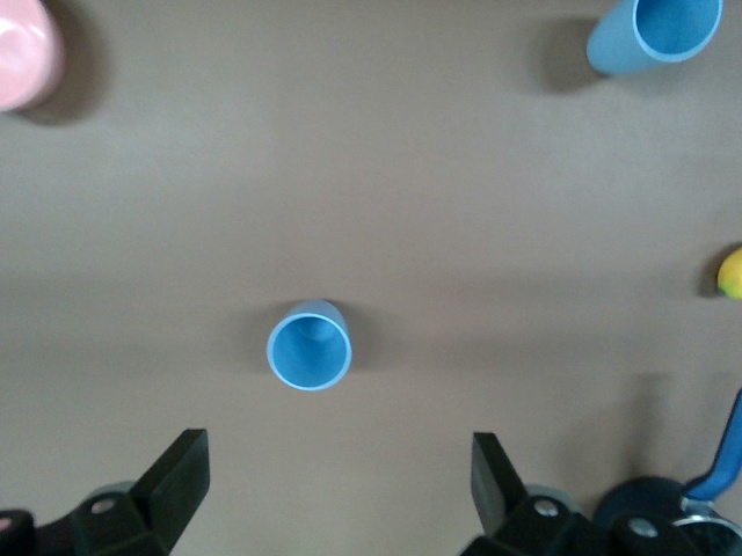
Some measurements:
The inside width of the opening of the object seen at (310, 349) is 2.9 inches.
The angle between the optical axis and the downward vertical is 12 deg.
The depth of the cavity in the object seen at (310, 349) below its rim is 4.0 inches.
